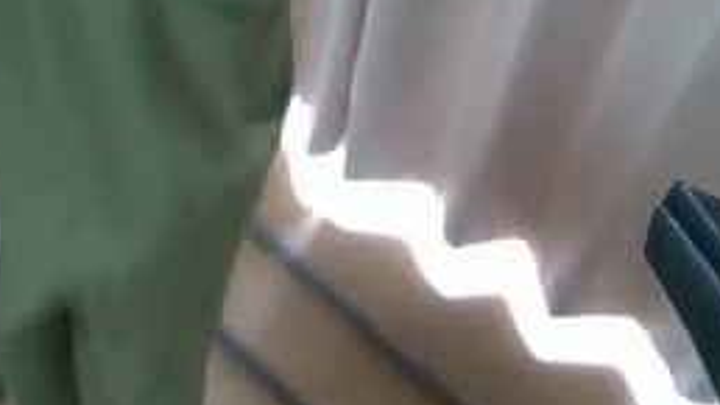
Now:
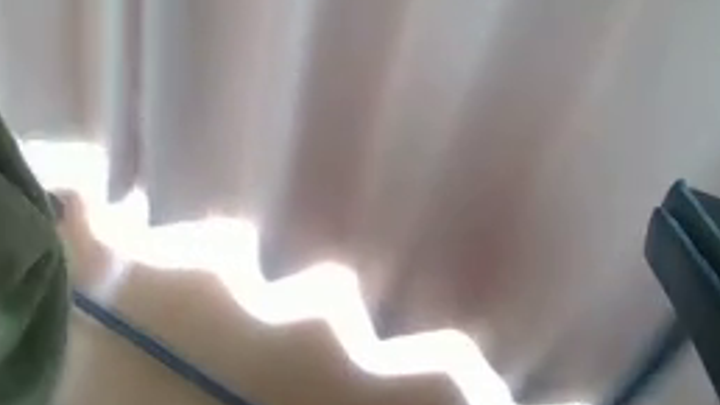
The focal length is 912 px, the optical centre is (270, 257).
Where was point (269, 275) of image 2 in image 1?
[453, 242]
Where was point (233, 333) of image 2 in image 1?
[412, 301]
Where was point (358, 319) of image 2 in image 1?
[533, 295]
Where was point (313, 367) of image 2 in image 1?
[485, 341]
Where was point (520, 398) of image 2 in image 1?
[686, 394]
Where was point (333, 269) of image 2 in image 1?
[515, 244]
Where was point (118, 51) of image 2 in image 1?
[341, 26]
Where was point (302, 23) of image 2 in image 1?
[521, 16]
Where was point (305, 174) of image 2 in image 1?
[503, 159]
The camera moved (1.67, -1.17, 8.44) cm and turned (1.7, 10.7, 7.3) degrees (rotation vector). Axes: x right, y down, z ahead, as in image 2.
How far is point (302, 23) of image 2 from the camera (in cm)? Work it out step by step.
Match in image 1: (521, 16)
Lens distortion: small
With the camera's turn undone = (521, 16) rotated by (-1.7, -10.7, -7.3) degrees = (315, 33)
Disparity in x = 315 − 302 = 13 px
Pixels from centre = 315 − 270 = 45 px
Depth = (focal length × move right − pixels from centre × move ahead) ÷ disparity = (912 × 1.67 − 45 × 8.44) ÷ 13 = (1523.04 − 379.8) ÷ 13 = 1143.24 ÷ 13 = 87.9 cm
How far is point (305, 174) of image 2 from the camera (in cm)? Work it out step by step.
Match in image 1: (503, 159)
Lens distortion: small
With the camera's turn undone = (503, 159) rotated by (-1.7, -10.7, -7.3) degrees = (316, 171)
Disparity in x = 316 − 305 = 11 px
Pixels from centre = 316 − 270 = 46 px
Depth = (focal length × move right − pixels from centre × move ahead) ÷ disparity = (912 × 1.67 − 46 × 8.44) ÷ 11 = (1523.04 − 388.24) ÷ 11 = 1134.8 ÷ 11 = 103.2 cm
